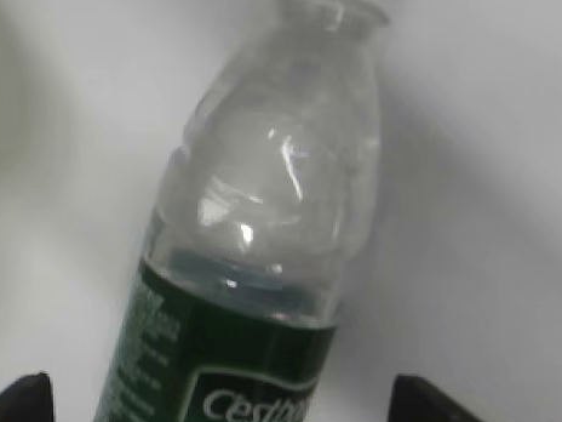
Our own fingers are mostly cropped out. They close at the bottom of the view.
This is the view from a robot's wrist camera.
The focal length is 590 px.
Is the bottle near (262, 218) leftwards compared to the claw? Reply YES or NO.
NO
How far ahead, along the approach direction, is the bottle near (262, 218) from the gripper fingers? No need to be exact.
Approximately 6 centimeters
